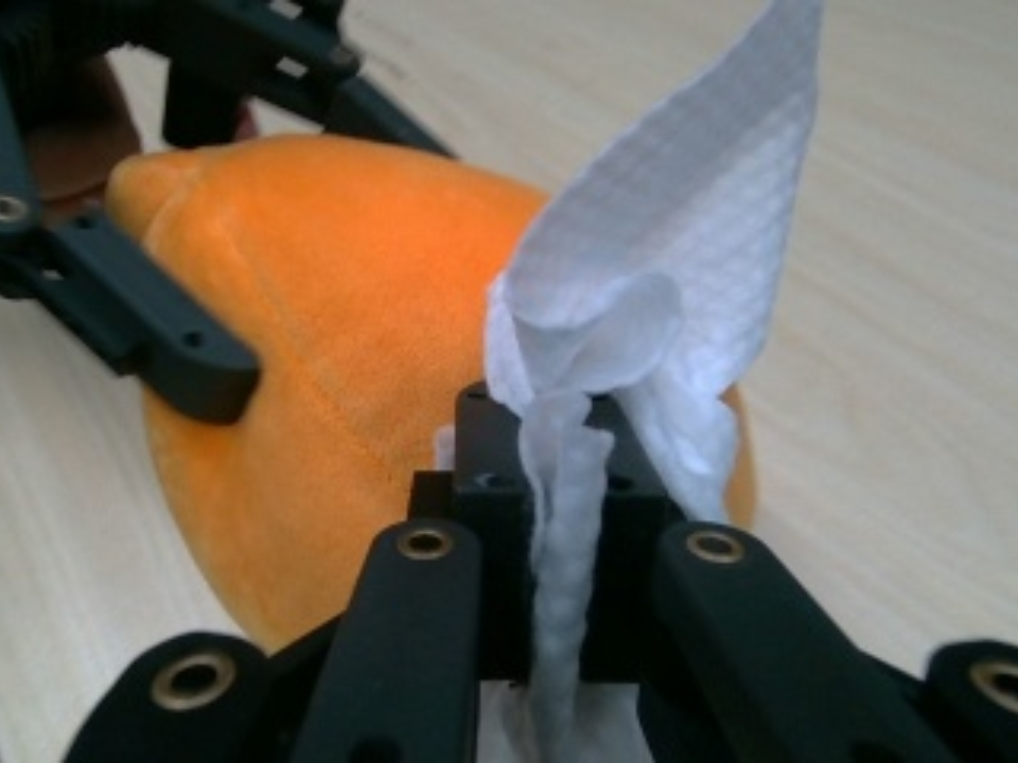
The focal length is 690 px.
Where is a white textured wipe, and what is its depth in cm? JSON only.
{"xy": [631, 294], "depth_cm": 9.7}
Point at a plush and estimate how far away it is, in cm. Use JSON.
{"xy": [335, 240], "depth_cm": 12.2}
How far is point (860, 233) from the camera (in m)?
0.273
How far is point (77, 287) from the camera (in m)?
0.130
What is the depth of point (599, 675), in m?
0.081
